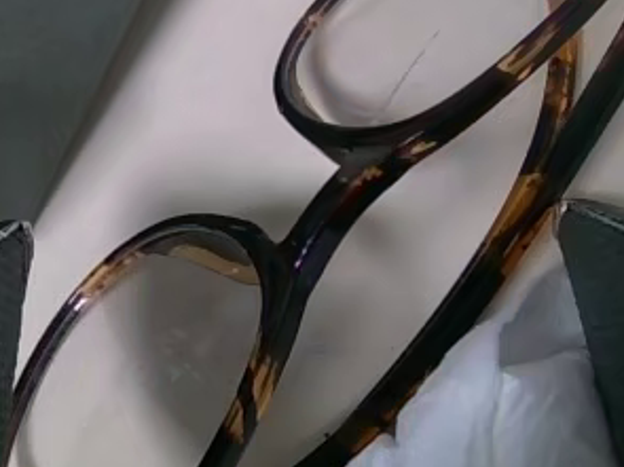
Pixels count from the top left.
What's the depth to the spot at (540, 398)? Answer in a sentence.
Looking through the camera, the spot at (540, 398) is about 9.4 cm away.
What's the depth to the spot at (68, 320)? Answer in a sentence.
Looking through the camera, the spot at (68, 320) is about 12.0 cm away.
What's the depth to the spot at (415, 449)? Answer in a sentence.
Looking through the camera, the spot at (415, 449) is about 9.6 cm away.
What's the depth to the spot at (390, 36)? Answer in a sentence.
Looking through the camera, the spot at (390, 36) is about 12.5 cm away.
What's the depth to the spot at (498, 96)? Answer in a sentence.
Looking through the camera, the spot at (498, 96) is about 10.3 cm away.
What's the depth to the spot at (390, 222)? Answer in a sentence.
Looking through the camera, the spot at (390, 222) is about 11.6 cm away.
